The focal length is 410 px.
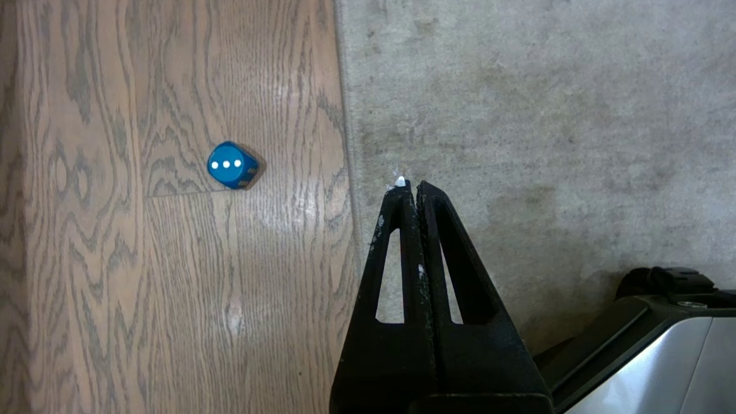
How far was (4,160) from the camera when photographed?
59.4 cm

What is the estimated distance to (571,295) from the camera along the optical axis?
0.55m

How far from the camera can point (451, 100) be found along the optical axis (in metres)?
0.56

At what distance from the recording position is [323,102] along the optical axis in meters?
0.57

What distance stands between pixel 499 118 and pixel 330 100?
232 mm

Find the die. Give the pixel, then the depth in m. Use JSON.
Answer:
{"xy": [232, 165], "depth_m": 0.523}

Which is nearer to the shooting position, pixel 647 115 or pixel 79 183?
pixel 647 115

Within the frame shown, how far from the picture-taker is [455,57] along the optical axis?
0.56 metres

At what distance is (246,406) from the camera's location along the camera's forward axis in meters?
0.57

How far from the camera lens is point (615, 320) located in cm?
35.8

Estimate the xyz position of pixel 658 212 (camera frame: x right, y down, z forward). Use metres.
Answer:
(0.396, 0.007, 0.545)

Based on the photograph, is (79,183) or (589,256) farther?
(79,183)

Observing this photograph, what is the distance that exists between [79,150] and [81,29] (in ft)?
0.55

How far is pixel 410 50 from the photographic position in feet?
1.84

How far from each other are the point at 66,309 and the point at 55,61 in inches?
13.78

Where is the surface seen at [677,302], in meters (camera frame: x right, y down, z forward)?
(0.272, 0.084, 0.350)

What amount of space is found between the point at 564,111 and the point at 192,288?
56.9 centimetres
